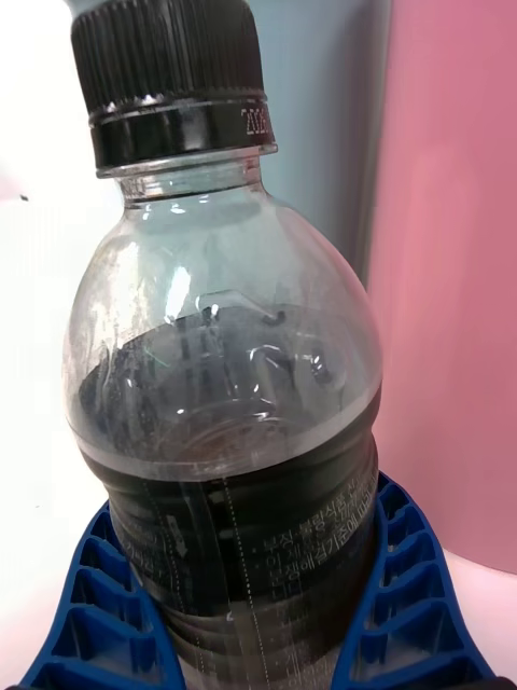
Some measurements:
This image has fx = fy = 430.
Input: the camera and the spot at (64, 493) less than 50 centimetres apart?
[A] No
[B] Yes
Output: [B]
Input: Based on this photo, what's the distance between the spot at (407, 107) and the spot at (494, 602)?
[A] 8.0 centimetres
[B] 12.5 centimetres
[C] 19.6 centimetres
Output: [C]
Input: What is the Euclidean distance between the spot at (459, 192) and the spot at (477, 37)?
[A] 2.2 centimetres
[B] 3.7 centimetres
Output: [B]
